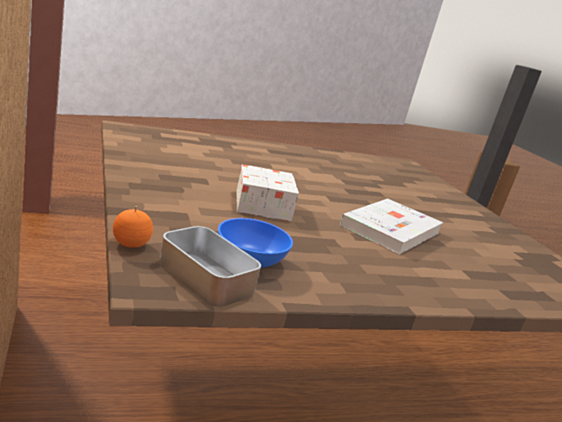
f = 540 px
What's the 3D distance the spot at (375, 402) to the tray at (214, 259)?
100.3 cm
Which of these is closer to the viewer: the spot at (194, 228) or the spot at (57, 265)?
the spot at (194, 228)
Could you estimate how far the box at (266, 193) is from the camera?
109.8 cm
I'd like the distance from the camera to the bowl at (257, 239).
97.0 cm
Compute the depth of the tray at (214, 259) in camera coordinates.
89.1 cm
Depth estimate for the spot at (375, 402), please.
166.3 cm
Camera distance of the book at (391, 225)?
116.0 cm
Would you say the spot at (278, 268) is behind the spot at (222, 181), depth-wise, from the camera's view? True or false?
false
